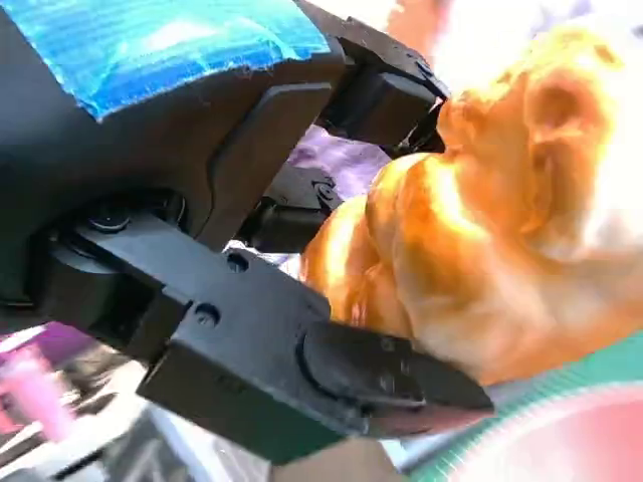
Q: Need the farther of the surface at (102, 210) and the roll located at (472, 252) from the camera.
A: roll located at (472, 252)
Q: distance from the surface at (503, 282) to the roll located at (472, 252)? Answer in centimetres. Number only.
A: 0.9
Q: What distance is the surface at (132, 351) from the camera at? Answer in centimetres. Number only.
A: 6.7
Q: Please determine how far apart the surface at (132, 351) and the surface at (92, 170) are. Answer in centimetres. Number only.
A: 3.1
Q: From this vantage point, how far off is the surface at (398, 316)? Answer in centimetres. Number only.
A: 9.2
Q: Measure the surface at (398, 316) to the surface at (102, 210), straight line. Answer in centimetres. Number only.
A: 6.5
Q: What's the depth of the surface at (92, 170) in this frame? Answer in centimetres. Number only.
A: 5.5
